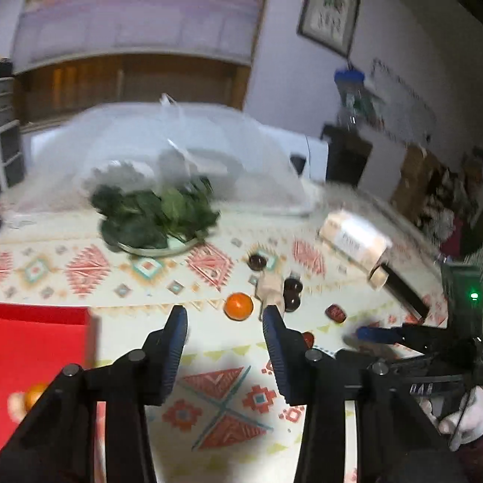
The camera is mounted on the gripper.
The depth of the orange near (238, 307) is ten inches.
